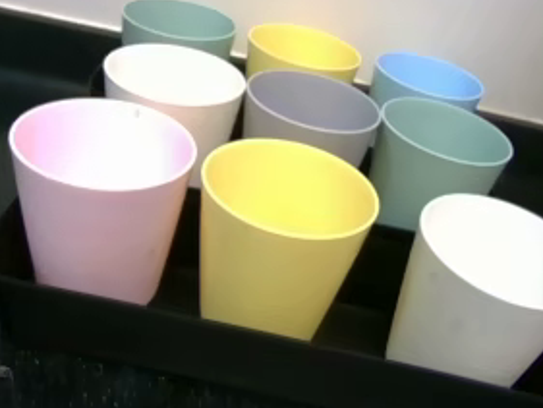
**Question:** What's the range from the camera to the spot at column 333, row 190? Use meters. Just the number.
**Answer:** 0.291

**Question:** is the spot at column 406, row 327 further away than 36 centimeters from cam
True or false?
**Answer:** False.

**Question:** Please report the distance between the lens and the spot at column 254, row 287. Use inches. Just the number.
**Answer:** 10.2

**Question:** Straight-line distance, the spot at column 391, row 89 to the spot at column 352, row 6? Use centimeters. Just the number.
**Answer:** 8.9

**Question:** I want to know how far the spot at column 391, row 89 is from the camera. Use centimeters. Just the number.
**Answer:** 41.0

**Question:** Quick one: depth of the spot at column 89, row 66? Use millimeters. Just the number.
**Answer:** 481

